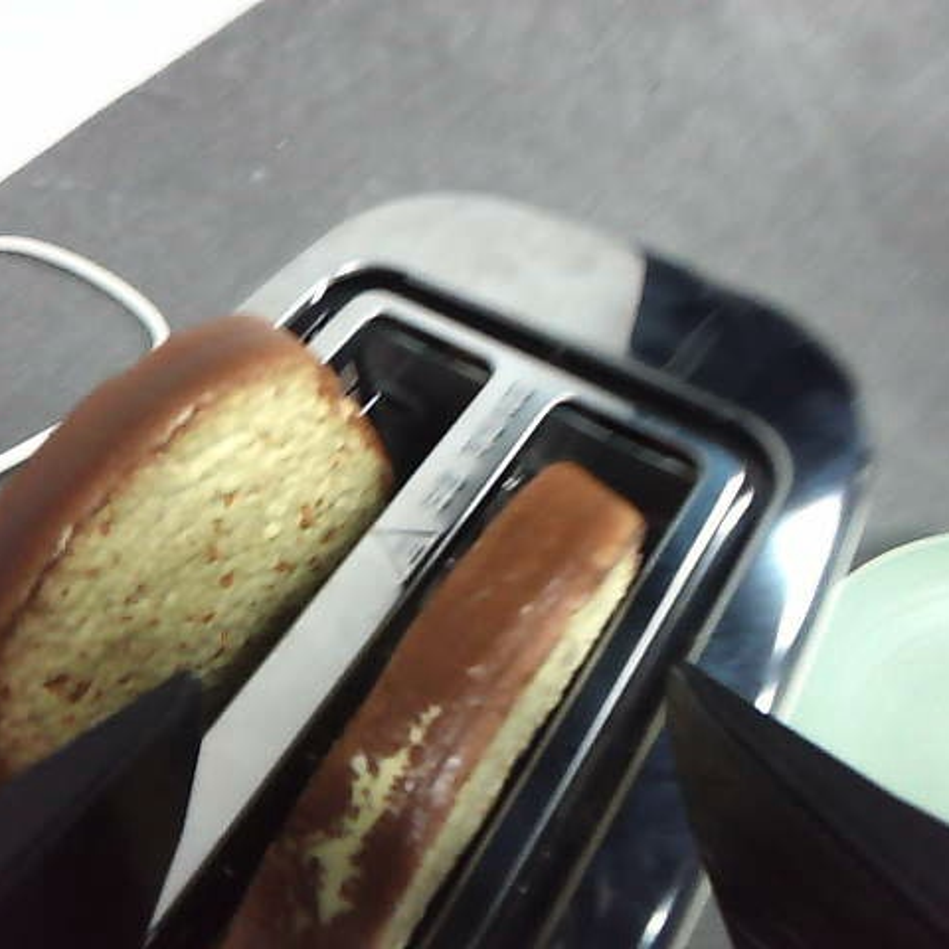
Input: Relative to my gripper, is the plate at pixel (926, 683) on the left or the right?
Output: Right.
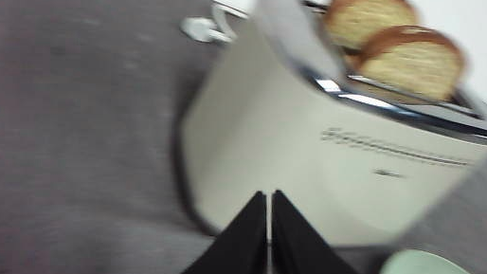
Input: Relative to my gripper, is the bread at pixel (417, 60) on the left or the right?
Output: Right.
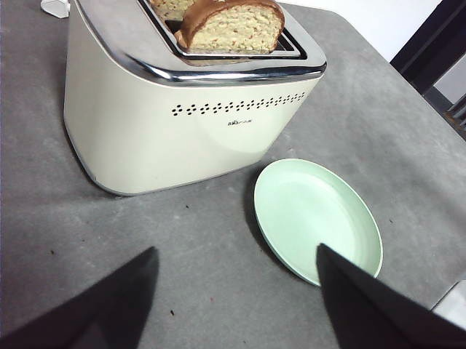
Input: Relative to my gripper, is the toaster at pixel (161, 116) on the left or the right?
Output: Left.
